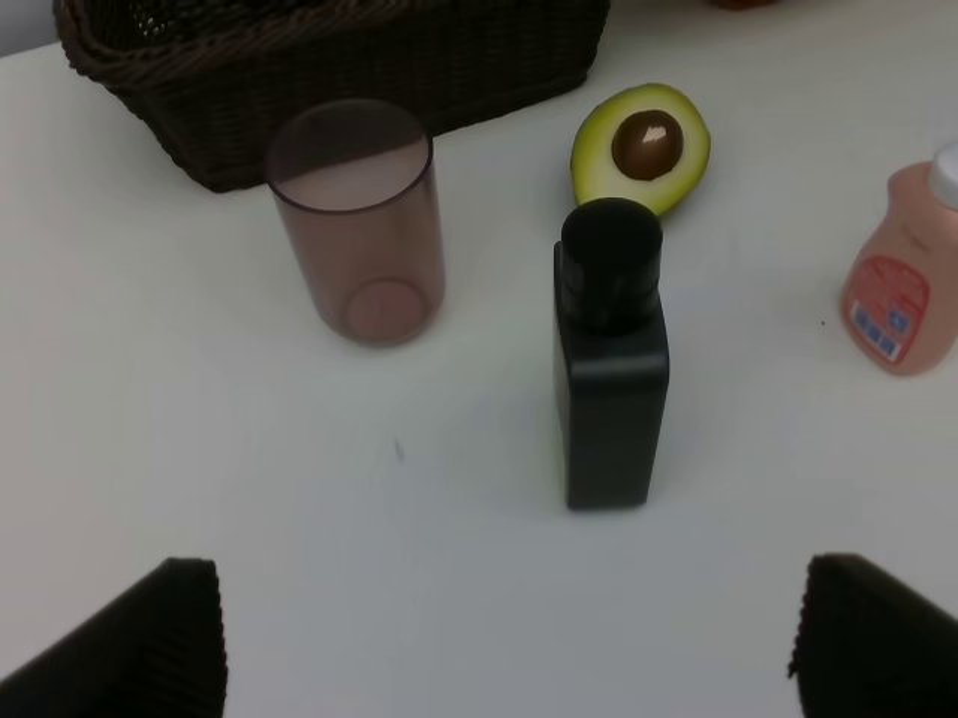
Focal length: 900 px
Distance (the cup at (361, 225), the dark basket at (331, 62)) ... 14.0 cm
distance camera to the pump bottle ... 29.4 cm
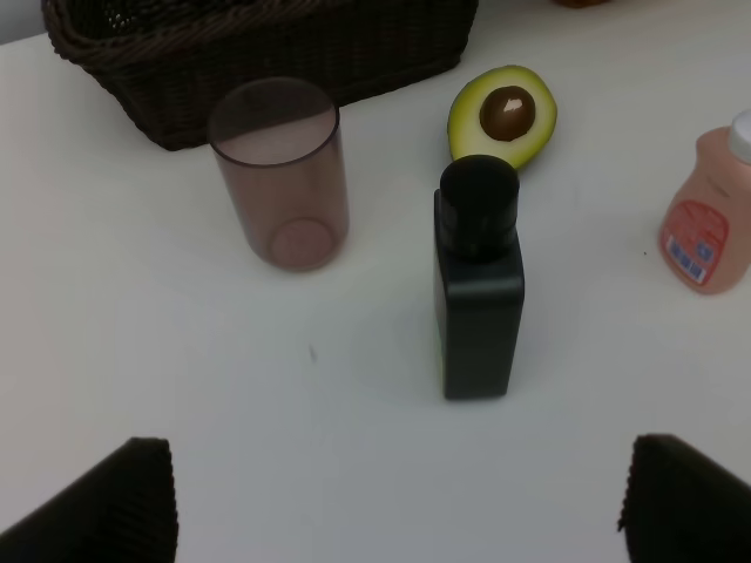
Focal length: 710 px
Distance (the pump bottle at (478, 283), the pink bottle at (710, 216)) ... 16.0 cm
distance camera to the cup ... 34.7 cm
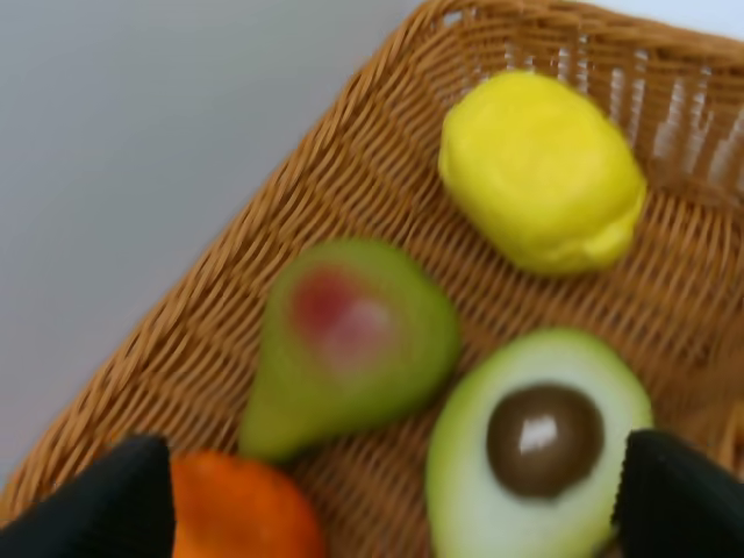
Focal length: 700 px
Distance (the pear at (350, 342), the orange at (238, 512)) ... 6.0 cm
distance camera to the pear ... 20.9 cm
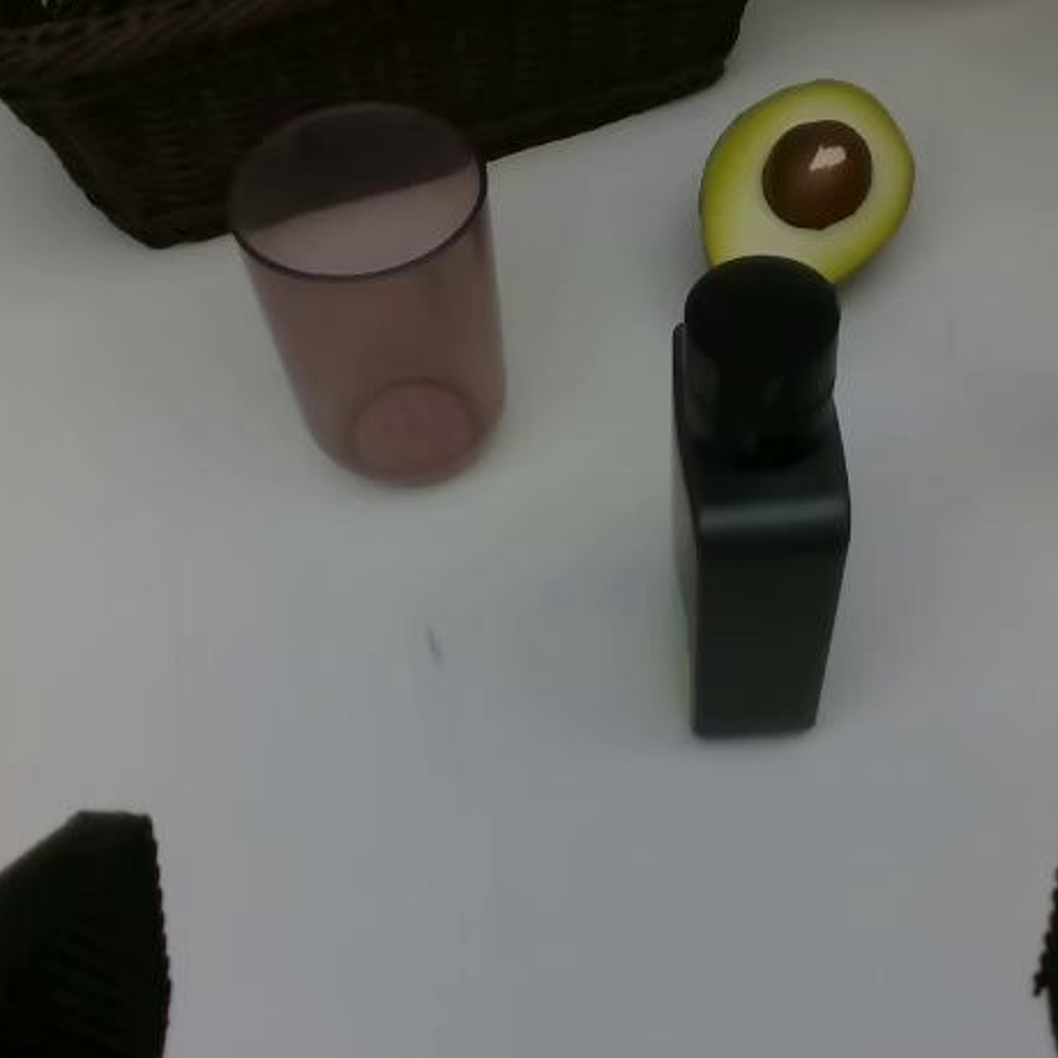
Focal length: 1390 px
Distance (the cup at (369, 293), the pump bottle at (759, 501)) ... 11.6 cm
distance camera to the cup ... 34.7 cm
